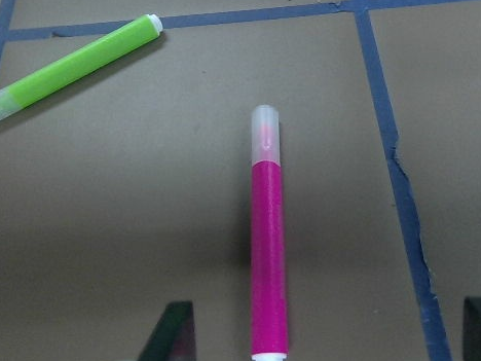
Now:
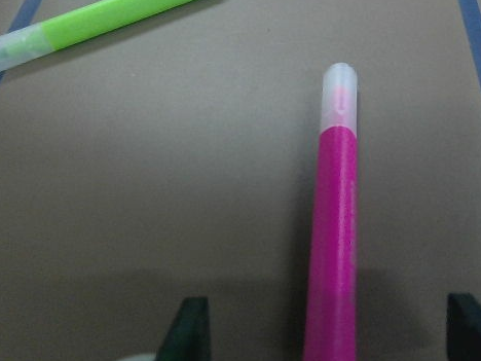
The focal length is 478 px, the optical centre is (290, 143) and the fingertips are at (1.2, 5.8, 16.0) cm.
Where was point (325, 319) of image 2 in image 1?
[264, 311]
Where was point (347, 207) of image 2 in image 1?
[275, 226]
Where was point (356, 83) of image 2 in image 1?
[277, 120]
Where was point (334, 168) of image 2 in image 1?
[264, 196]
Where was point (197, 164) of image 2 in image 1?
[157, 198]
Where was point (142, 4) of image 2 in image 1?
[92, 60]
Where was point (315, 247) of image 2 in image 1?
[253, 258]
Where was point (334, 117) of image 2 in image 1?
[261, 153]
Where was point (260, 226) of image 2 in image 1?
[212, 244]
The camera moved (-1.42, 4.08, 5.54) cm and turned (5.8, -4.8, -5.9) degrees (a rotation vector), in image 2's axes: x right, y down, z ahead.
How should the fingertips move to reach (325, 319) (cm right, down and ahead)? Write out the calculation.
Match in image 1: (264, 311)
Lens distortion: small
Without the rotation = (264, 311) rotated by (-5.8, 4.8, 5.9) degrees = (283, 365)
Parallax in y = 365 - 319 = 46 px
Pixels from centre = 365 - 143 = 222 px
Depth = (focal length * move down - pixels from centre * move ahead) / parallax = (478 * 4.08 - 222 * 5.54) / 46 = (1950.24 - 1229.88) / 46 = 720.36 / 46 = 15.7 cm
Right of the camera = (x - centre x) * depth / focal length = (325 - 290) * 15.7 / 478 = 1.1 cm
Down from the camera = (y - centre y) * depth / focal length = (319 - 143) * 15.7 / 478 = 5.8 cm
Offset = (right, down, depth) - fingertips = (1.1, 5.8, 15.7) - (1.2, 5.8, 16.0) = (-0.1, 0.0, -0.3) cm
Between the fingers? yes
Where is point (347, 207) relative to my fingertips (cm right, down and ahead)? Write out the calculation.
Match in image 1: (275, 226)
Lens distortion: small
Without the rotation = (275, 226) rotated by (-5.8, 4.8, 5.9) degrees = (304, 277)
Parallax in y = 277 - 207 = 70 px
Pixels from centre = 277 - 143 = 134 px
Depth = (focal length * move down - pixels from centre * move ahead) / parallax = (478 * 4.08 - 134 * 5.54) / 70 = (1950.24 - 742.36) / 70 = 1207.88 / 70 = 17.3 cm
Right of the camera = (x - centre x) * depth / focal length = (347 - 290) * 17.3 / 478 = 2.1 cm
Down from the camera = (y - centre y) * depth / focal length = (207 - 143) * 17.3 / 478 = 2.3 cm
Offset = (right, down, depth) - fingertips = (2.1, 2.3, 17.3) - (1.2, 5.8, 16.0) = (0.9, -3.5, 1.3) cm
Between the fingers? no
